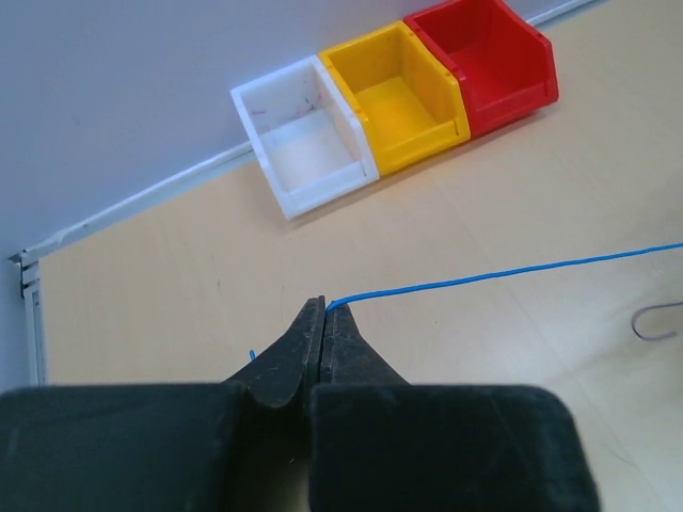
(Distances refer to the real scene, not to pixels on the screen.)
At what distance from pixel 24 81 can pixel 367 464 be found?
538 mm

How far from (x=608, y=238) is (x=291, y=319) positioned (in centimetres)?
35.2

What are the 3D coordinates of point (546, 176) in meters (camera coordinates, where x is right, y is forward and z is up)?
(0.238, 0.488, 0.100)

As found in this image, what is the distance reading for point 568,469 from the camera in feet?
0.099

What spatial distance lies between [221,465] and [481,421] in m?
0.022

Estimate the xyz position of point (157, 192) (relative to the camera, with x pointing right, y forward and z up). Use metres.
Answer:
(-0.258, 0.572, 0.096)

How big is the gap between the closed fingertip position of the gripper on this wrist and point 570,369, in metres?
0.338

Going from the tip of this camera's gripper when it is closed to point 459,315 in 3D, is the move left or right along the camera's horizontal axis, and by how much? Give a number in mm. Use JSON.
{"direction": "right", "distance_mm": 124}

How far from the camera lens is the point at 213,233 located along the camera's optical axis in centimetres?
52.3

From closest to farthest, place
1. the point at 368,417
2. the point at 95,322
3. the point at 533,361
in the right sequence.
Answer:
1. the point at 368,417
2. the point at 533,361
3. the point at 95,322

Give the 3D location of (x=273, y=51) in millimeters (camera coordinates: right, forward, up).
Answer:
(-85, 499, 253)

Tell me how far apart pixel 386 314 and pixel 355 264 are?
69mm

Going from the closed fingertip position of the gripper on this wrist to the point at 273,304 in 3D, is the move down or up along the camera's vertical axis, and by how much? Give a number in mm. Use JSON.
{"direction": "down", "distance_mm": 31}

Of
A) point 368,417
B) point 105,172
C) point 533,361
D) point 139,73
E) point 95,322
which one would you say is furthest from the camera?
point 105,172

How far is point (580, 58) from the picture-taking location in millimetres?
563

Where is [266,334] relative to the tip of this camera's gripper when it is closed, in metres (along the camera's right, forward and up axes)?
(-0.079, 0.303, -0.062)

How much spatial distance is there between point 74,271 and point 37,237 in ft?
0.305

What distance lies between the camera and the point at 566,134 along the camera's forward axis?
0.510 meters

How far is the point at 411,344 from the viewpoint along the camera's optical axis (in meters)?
0.425

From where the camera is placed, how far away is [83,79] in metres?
0.435

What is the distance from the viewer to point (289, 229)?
1.664ft

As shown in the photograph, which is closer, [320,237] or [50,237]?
[320,237]

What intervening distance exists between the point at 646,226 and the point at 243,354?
45.2 cm

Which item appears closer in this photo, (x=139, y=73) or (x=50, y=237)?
(x=139, y=73)

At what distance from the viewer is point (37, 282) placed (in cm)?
54.4

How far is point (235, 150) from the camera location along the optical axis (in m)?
0.579
